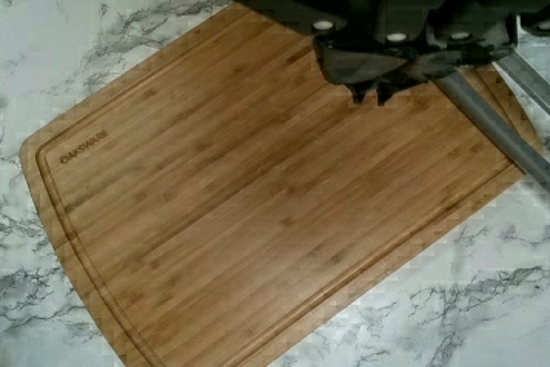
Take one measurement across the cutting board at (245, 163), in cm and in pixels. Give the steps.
Real size: about 29.6 cm
Edges: (162, 49), (348, 303)
Apparent size = sqrt((348 - 162)^2 + (303 - 49)^2) = 315 px
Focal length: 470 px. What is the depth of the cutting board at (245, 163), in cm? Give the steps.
Distance = focal length * real size / apparent size = 470 * 29.6 / 315 = 44.2 cm
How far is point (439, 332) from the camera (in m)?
0.413
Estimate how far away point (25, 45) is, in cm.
48.2
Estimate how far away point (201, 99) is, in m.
0.445
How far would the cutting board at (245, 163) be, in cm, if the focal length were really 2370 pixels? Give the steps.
Distance = focal length * real size / apparent size = 2370 * 29.6 / 315 = 222.7 cm
